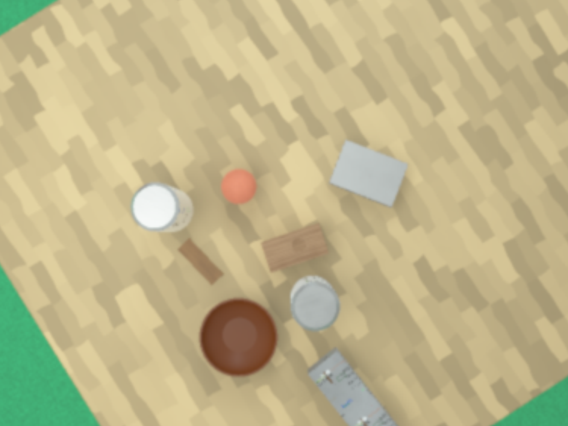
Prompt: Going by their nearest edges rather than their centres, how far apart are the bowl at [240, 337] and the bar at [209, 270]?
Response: around 3.0cm

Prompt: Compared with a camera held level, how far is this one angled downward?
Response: around 88°

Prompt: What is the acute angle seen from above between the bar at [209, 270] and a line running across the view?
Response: around 46°

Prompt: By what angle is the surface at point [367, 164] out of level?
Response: around 0°

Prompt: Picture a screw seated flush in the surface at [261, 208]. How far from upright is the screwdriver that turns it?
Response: around 0°

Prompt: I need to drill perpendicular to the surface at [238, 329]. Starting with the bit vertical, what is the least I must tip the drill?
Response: around 0°

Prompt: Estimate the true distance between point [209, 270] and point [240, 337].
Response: around 9.0cm

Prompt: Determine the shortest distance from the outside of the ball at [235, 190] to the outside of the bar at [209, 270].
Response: around 6.9cm

